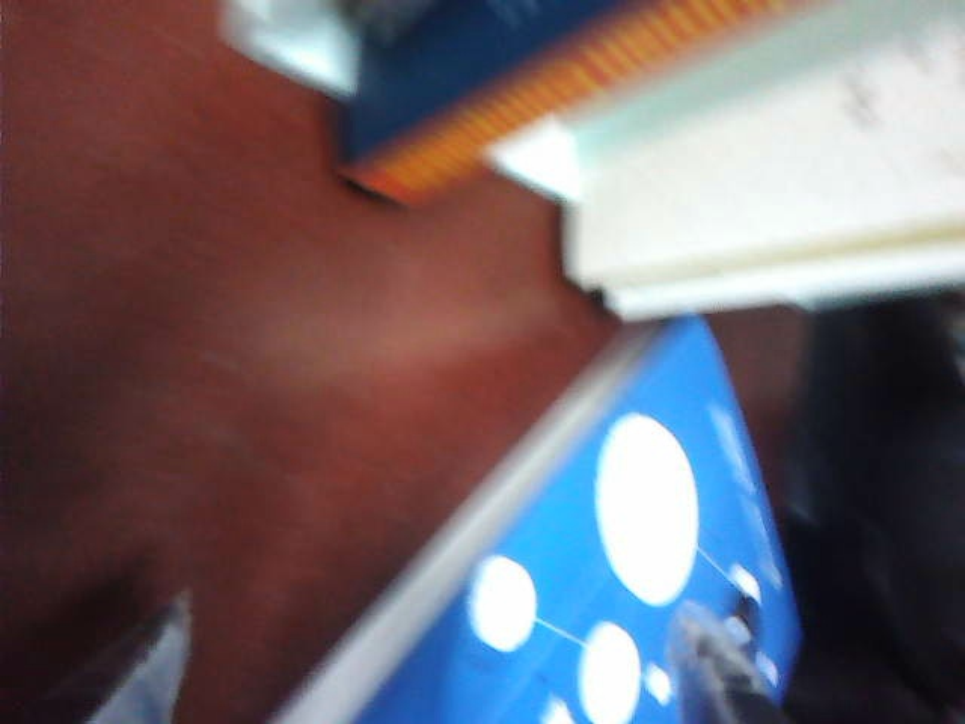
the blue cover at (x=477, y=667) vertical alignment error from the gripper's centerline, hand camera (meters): down: 0.066
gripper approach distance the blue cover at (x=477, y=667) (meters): 0.045
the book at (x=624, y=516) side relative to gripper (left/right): right
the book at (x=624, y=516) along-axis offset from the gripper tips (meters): 0.108
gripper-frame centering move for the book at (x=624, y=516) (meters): right: 0.051 / down: 0.074
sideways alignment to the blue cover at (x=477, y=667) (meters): right: 0.004
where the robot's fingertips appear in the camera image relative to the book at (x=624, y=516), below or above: below
